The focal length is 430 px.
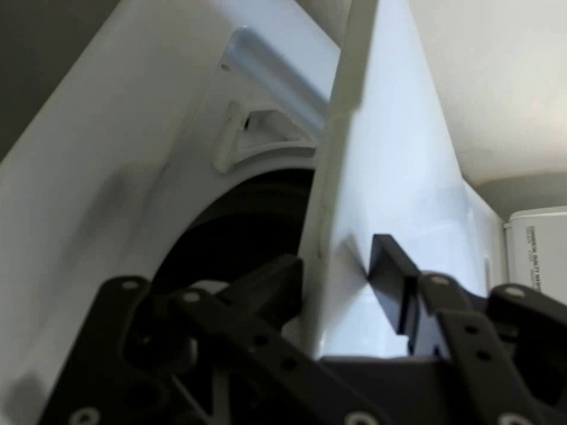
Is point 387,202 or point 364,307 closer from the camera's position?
point 364,307

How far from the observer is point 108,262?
23.7 centimetres

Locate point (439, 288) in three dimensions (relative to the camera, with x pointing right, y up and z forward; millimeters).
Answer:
(44, -22, 126)

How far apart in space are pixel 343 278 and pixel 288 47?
1.001 ft

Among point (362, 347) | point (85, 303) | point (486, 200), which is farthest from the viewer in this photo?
point (486, 200)

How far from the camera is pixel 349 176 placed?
0.17 m

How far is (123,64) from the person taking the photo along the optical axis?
0.898 ft

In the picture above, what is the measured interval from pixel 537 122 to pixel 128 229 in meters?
0.55

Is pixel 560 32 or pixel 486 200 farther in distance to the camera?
pixel 486 200

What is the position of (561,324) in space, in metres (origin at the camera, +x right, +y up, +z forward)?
(0.067, -0.027, 0.111)

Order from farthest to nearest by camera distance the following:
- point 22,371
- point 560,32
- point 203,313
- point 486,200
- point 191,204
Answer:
1. point 486,200
2. point 560,32
3. point 191,204
4. point 22,371
5. point 203,313

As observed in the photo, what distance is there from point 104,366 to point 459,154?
65.4 cm

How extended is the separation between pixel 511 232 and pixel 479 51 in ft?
0.87

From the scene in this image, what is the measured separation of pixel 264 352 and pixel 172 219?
19.2 cm

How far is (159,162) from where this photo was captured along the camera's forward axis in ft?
0.90

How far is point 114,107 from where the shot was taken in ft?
0.86

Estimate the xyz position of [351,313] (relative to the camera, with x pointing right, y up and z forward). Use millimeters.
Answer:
(24, -37, 159)

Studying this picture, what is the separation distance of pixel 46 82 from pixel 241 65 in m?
0.46

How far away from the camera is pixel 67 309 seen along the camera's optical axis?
0.704 feet

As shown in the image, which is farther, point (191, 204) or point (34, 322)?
point (191, 204)

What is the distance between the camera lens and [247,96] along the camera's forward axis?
0.35 metres

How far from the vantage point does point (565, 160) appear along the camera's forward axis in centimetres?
62.7

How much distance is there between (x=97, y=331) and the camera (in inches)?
3.88
